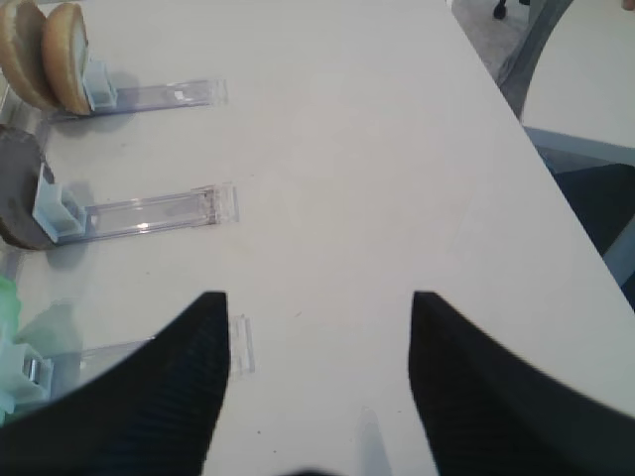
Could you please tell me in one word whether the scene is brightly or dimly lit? Brightly
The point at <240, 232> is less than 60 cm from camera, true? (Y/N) Y
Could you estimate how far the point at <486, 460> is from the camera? About 7.3 cm
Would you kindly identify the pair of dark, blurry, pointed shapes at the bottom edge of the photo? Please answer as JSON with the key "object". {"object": "gripper fingers"}
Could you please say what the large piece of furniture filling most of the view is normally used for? It is normally used as a flat surface for placing things or working on.
